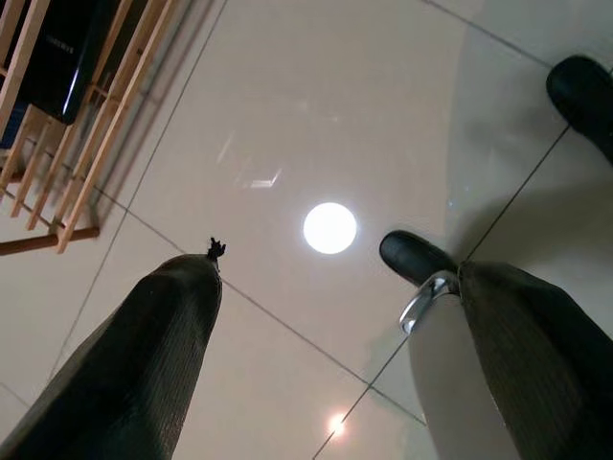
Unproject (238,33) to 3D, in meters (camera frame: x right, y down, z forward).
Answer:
(-0.126, -0.345, 0.674)

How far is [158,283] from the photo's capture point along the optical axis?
0.075m

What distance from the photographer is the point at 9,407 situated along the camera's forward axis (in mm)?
1007

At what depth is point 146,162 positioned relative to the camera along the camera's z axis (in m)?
0.755

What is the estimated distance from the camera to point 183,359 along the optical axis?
7.3 cm

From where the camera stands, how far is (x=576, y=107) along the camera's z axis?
563mm

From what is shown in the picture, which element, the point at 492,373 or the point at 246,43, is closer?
the point at 492,373

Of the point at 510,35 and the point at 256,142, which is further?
the point at 256,142

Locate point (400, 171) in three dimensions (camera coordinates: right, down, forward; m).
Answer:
(0.147, -0.096, 0.634)

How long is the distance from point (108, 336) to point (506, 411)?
3.04 inches

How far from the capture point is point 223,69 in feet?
2.264

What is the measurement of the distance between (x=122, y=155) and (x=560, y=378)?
0.833 metres

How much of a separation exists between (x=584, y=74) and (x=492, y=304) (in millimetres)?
636

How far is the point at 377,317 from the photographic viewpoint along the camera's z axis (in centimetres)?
67.6

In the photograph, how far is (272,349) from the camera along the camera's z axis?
748 mm

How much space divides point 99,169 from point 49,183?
0.105 m

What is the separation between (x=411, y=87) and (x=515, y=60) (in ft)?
0.507

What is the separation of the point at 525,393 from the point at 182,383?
0.064 m

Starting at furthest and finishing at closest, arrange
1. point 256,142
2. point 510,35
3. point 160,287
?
point 256,142
point 510,35
point 160,287

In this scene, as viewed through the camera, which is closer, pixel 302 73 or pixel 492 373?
pixel 492 373

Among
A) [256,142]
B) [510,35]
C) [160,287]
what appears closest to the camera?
[160,287]

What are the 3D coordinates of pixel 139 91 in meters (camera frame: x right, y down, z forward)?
(-0.324, -0.262, 0.728)

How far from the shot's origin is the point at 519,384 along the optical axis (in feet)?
0.240
